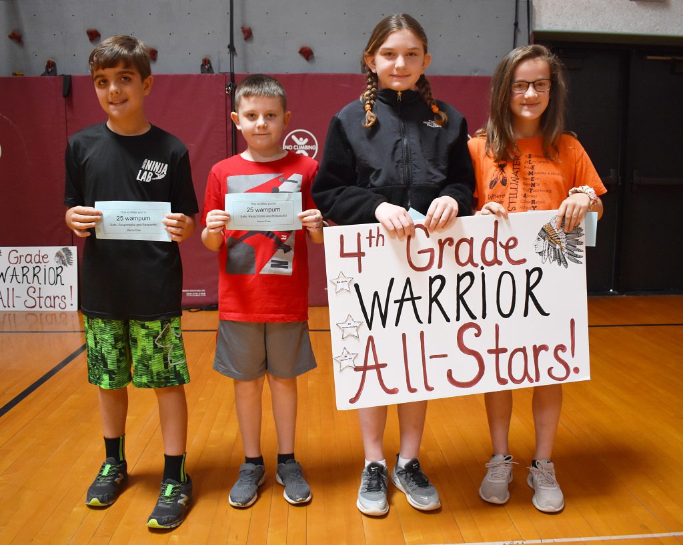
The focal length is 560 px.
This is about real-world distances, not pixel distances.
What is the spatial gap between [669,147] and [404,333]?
14.9ft

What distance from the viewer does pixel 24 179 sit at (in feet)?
14.9

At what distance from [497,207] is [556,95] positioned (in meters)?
0.41

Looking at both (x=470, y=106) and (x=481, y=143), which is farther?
(x=470, y=106)

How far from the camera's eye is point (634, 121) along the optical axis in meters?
4.93

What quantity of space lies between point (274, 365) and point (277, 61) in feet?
11.4

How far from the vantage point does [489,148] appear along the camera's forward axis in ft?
5.65

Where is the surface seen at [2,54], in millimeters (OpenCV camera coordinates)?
(-2728, -1755, 4523)

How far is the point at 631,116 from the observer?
4.91 meters

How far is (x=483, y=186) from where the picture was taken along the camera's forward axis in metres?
1.74

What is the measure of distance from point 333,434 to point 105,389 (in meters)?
0.93

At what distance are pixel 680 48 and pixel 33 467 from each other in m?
5.67

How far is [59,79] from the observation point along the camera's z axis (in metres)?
4.39

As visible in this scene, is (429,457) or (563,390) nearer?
(429,457)

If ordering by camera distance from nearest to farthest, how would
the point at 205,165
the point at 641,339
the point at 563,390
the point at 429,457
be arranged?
the point at 429,457 → the point at 563,390 → the point at 641,339 → the point at 205,165

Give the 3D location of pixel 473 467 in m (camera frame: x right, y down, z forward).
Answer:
(0.47, 0.70, 2.01)

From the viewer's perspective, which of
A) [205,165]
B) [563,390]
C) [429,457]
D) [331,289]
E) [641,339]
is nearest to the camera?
[331,289]

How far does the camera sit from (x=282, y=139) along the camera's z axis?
457 cm

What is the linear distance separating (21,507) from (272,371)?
0.89 meters

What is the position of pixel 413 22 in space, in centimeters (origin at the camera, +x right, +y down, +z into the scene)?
(20, -70, 157)

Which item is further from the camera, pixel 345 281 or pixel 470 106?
pixel 470 106

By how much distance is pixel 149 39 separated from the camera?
453cm

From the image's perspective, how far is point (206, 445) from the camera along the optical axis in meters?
2.19
